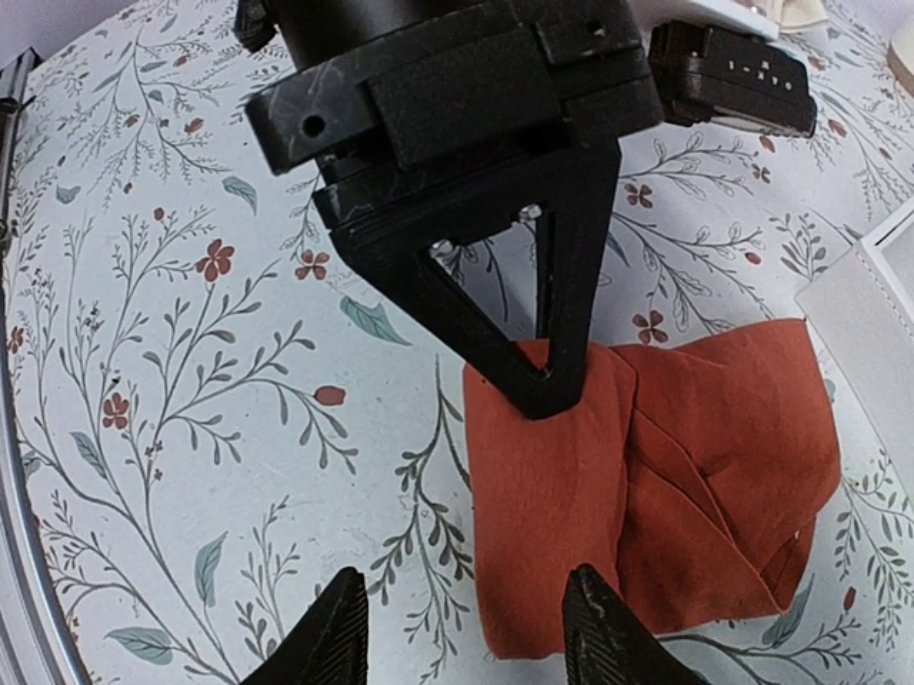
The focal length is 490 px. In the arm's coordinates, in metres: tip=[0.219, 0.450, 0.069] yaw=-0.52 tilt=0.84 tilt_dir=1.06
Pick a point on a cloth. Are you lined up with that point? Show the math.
Cloth: pixel (687, 478)
Where the gripper would land if lowered straight down: (467, 573)
Error right in the image ≈ 0.071 m
Error up in the image ≈ 0.023 m
Image right, in the arm's axes = (cos(yaw), sin(yaw)) = (cos(-0.52), sin(-0.52)) = (0.868, -0.497)
Image up, in the arm's axes = (-sin(yaw), cos(yaw)) = (0.497, 0.868)
Move = error right × image right + error up × image up = 0.071 × (0.868, -0.497) + 0.023 × (0.497, 0.868) = (0.073, -0.015) m
New position = tip + move = (0.219, 0.450) + (0.073, -0.015) = (0.292, 0.435) m
Length of the move = √(0.073² + (-0.015)²) = 0.075 m
Lined up (within 0.02 m)? 0.075 ≥ 0.02, so no
